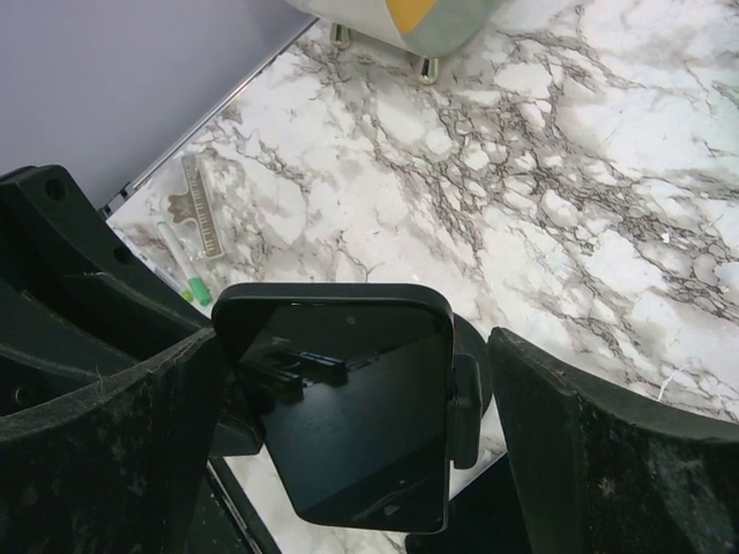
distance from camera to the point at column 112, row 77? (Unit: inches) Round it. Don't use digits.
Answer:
twenty inches
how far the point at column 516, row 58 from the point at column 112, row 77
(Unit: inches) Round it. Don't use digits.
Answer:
seventeen inches
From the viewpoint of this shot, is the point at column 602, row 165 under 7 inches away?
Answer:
no
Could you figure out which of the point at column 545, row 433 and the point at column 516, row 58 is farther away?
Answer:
the point at column 516, row 58
